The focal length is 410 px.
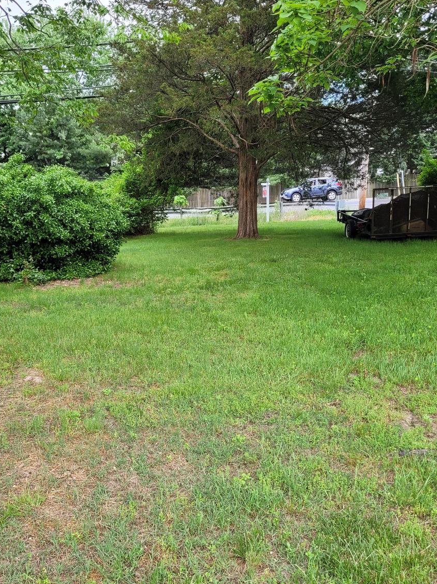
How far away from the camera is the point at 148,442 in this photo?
2.57 metres

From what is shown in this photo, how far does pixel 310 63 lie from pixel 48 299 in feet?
15.9

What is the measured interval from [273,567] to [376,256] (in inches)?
345

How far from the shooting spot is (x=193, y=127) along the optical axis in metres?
14.4

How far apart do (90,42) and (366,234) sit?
9.12 meters

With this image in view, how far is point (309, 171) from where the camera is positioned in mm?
16645

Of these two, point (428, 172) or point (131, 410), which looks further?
point (428, 172)

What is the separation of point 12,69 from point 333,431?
7764 millimetres

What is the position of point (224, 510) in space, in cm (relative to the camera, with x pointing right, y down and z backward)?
(3, 105, -194)

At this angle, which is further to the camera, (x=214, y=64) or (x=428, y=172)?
(x=428, y=172)

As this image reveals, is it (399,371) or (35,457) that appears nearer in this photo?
(35,457)

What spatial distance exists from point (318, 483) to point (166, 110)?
39.4ft

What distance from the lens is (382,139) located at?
13.7 m

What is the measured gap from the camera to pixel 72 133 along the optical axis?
26396 millimetres

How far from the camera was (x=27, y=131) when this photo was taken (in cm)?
2415

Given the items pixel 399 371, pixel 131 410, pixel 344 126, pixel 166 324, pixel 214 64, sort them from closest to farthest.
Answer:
pixel 131 410, pixel 399 371, pixel 166 324, pixel 214 64, pixel 344 126

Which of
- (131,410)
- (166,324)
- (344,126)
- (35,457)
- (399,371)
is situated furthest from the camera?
(344,126)

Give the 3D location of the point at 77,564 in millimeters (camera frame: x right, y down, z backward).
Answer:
(-591, 1144, -1646)

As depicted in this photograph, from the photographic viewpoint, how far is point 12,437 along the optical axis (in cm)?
264

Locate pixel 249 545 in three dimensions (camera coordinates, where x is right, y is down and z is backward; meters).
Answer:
(0.13, 1.09, -1.73)

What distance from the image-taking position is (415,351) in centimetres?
393

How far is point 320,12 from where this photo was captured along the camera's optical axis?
183 inches

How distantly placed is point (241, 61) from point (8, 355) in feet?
27.8
